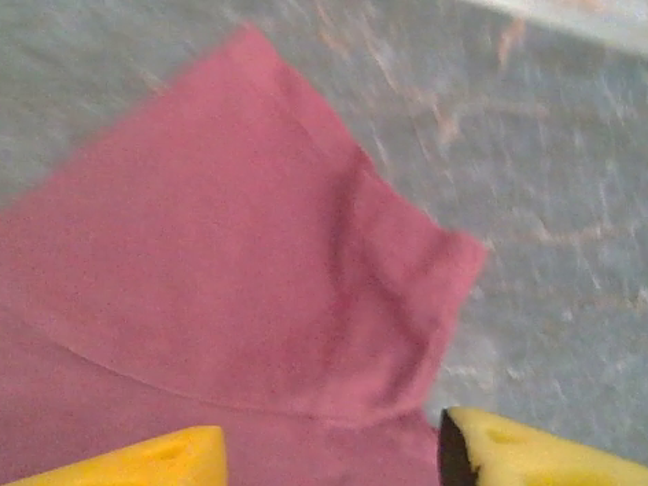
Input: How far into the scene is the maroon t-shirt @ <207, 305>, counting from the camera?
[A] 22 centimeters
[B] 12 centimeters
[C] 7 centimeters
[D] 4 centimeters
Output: [A]
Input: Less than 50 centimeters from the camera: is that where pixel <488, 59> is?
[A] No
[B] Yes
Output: [B]
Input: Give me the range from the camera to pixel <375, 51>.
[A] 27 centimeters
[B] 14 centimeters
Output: [A]
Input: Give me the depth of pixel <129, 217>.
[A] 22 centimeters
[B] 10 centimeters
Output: [A]
